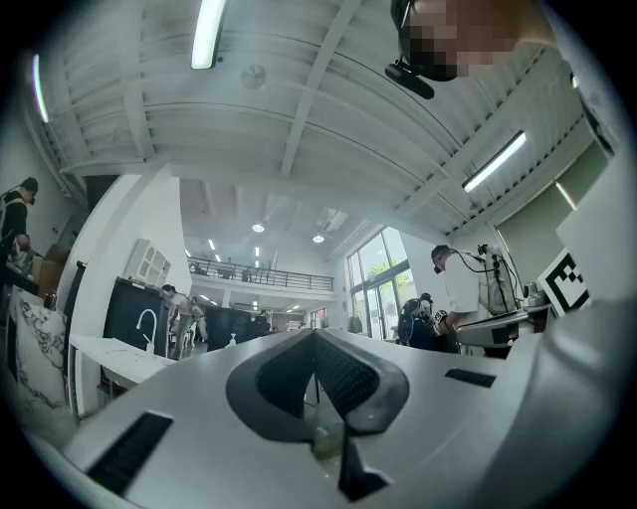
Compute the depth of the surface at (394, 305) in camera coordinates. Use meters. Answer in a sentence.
Measured from the camera, the surface at (394, 305) is 4.619 m away.
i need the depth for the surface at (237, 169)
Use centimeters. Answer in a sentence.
From where the picture was taken, the surface at (237, 169) is about 145.8 cm away.
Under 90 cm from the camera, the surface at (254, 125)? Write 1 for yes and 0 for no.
0
